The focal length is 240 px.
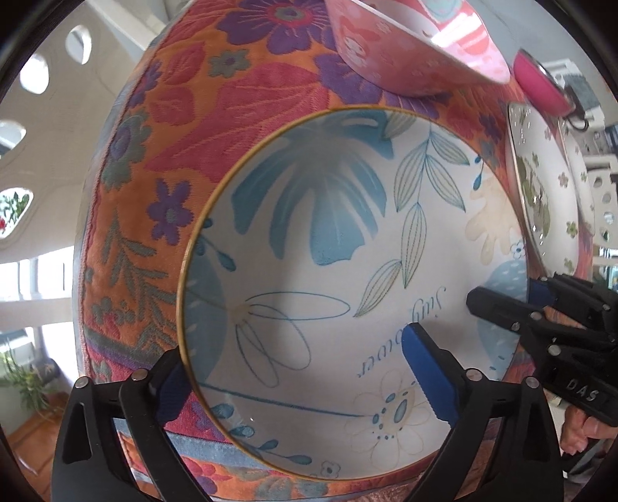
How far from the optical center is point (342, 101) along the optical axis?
0.514ft

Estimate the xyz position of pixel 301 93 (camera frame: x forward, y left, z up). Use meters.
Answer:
(0.152, 0.003, 0.128)

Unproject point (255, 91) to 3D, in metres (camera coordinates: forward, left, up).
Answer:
(0.147, 0.038, 0.128)

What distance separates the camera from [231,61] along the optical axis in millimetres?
142

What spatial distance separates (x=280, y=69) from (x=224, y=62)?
0.163 ft

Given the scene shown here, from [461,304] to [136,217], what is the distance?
0.24 m

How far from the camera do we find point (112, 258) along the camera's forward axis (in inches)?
5.12

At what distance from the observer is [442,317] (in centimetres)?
14.0

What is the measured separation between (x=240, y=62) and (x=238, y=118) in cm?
6.4

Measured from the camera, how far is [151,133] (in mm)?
135

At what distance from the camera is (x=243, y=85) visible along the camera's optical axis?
14.5cm

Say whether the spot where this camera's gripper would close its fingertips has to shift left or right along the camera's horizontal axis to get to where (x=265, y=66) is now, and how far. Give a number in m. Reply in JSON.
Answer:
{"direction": "left", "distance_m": 0.032}

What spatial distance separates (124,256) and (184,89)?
0.455 ft

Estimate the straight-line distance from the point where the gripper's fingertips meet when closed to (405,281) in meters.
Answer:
0.07

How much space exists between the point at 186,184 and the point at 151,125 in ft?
0.22

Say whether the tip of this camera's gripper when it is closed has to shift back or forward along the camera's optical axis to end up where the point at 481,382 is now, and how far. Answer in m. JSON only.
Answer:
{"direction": "back", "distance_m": 0.071}

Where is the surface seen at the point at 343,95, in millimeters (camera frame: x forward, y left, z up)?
(157, -31, 132)

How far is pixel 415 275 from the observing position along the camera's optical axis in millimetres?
143

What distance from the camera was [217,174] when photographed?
0.14 metres

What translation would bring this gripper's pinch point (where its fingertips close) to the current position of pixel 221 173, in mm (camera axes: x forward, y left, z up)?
(14, 55, 91)

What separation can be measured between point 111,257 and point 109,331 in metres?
0.06

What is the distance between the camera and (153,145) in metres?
0.14
